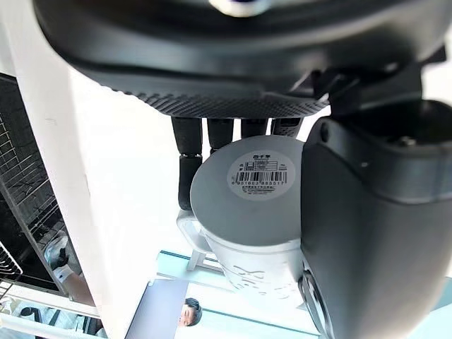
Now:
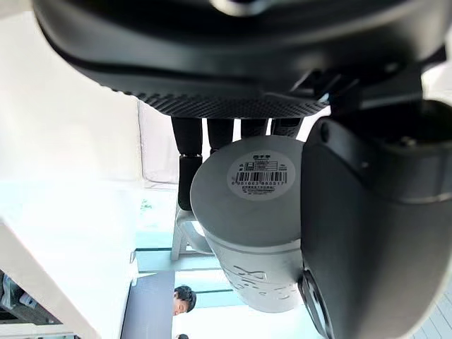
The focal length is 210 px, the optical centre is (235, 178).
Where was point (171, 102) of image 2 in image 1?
on the gripper
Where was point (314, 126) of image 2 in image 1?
on the gripper
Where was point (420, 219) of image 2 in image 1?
on the gripper
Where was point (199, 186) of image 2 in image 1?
on the gripper
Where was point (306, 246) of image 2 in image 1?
on the gripper
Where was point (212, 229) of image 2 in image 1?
on the gripper
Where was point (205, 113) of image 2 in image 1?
on the gripper
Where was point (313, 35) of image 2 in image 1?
on the gripper
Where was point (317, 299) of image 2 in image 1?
on the gripper
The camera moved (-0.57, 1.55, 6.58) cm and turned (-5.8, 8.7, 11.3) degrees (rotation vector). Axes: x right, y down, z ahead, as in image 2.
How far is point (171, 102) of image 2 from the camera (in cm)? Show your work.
Match in image 1: it moves with the camera, so can't triangulate
Depth ≈ 7.4 cm
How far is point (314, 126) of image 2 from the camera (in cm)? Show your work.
Match in image 1: it moves with the camera, so can't triangulate
Depth ≈ 5.4 cm
